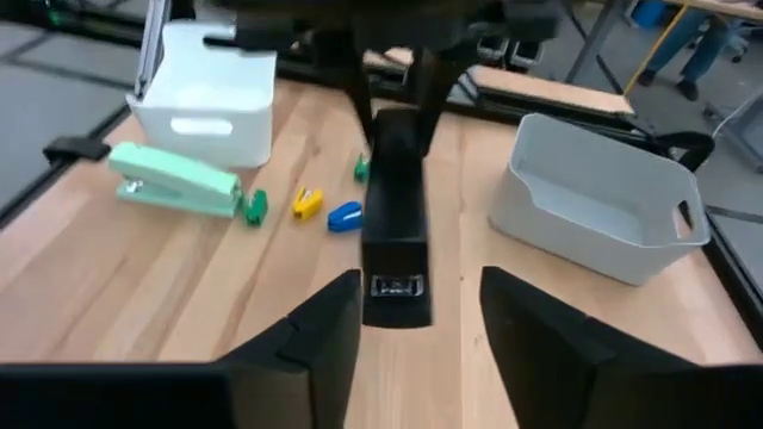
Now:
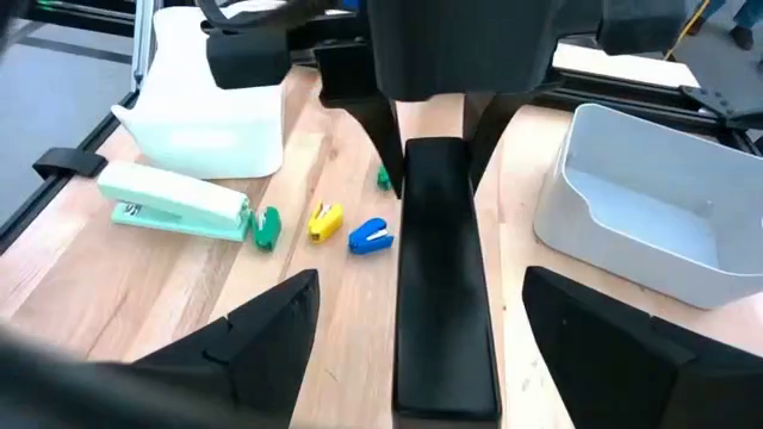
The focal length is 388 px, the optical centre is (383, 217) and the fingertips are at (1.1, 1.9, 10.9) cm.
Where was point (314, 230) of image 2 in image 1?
[297, 209]
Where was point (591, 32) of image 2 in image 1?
[499, 23]
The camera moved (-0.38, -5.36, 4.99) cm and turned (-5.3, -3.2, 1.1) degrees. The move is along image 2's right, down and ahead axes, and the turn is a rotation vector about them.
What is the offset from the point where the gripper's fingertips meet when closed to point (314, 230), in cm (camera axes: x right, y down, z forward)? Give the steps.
Same point in image 1: (297, 209)
Lens distortion: small
Corrected for the turn = (297, 209) rotated by (5.3, 3.2, -1.1) degrees = (319, 175)
Parallax in y = 175 - 230 = -55 px
Pixels from centre = 175 - 217 = -42 px
Depth = (focal length * move down - pixels from centre * move ahead) / parallax = (388 * (-5.36) - (-42) * 4.99) / (-55) = (-2079.68 - (-209.58)) / (-55) = -1870.1 / (-55) = 34.0 cm
Right of the camera = (x - centre x) * depth / focal length = (314 - 383) * 34.0 / 388 = -6.0 cm
Down from the camera = (y - centre y) * depth / focal length = (230 - 217) * 34.0 / 388 = 1.1 cm
From the fingertips = (right, down, depth) - fingertips = (-6.0, 1.1, 34.0) - (1.1, 1.9, 10.9) = (-7.1, -0.8, 23.1) cm
Would closing now pinch that exact spot? no
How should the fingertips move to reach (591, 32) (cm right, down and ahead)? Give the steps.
Same point in image 1: (499, 23)
Lens distortion: small
Corrected for the turn = (499, 23) rotated by (5.3, 3.2, -1.1) degrees = (526, -31)
Parallax in x = 526 - 591 = -65 px
Pixels from centre = 526 - 383 = 143 px
Depth = (focal length * move right - pixels from centre * move ahead) / parallax = (388 * (-0.38) - 143 * 4.99) / (-65) = (-147.44 - 713.57) / (-65) = -861.01 / (-65) = 13.2 cm
Right of the camera ≈ 7.2 cm
Down from the camera ≈ -6.4 cm
From the fingertips = (right, down, depth) - fingertips = (7.2, -6.4, 13.2) - (1.1, 1.9, 10.9) = (6.1, -8.3, 2.3) cm
Would closing now pinch that exact spot? no
